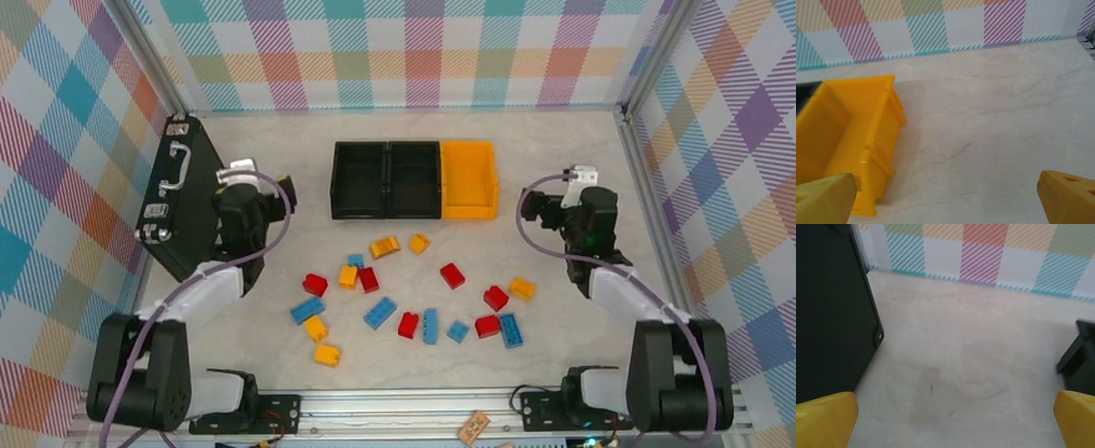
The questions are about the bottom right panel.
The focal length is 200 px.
Prompt: The black briefcase at pixel (826, 307) closer than 90mm to the fingertips?
1. Yes
2. No
Response: 2

